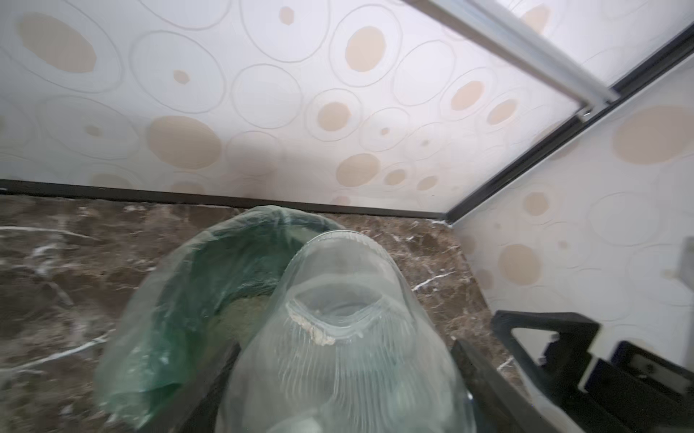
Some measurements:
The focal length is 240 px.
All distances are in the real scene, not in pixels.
Please give distance of the point at <438, 222> from the point at <148, 224>. It comes to 71.7 cm.
Please give distance of the point at <584, 377> from the point at <543, 319>. It comes to 5.4 cm.
Please give distance of the point at <575, 80> from the point at <86, 287>. It comes to 82.7 cm.
